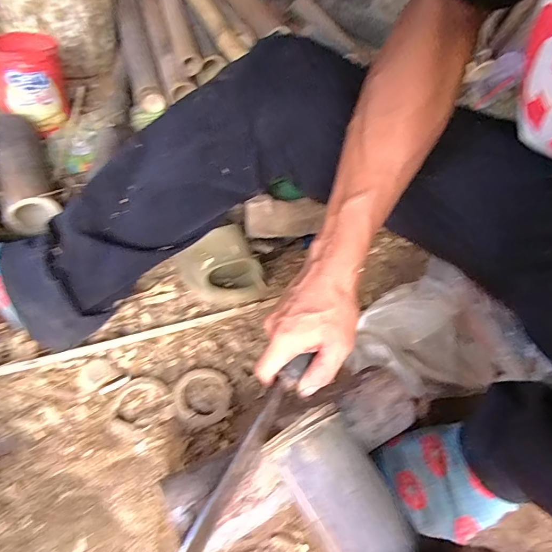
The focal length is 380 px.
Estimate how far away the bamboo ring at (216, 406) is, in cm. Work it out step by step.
Opposite edges: (203, 367), (202, 428)
Physical size ≈ 7.1 cm
Size in the image = √((203 − 202)² + (428 − 367)²) = 61 px
Distance from the camera = focal length × physical size ÷ size in the image = 380 × 7.1 ÷ 61 = 44.2 cm
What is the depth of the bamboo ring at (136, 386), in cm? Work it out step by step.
Opposite edges: (158, 378), (111, 426)
Physical size ≈ 7.8 cm
Size in the image = √((158 − 111)² + (426 − 378)²) = 67 px
Distance from the camera = focal length × physical size ÷ size in the image = 380 × 7.8 ÷ 67 = 44.2 cm
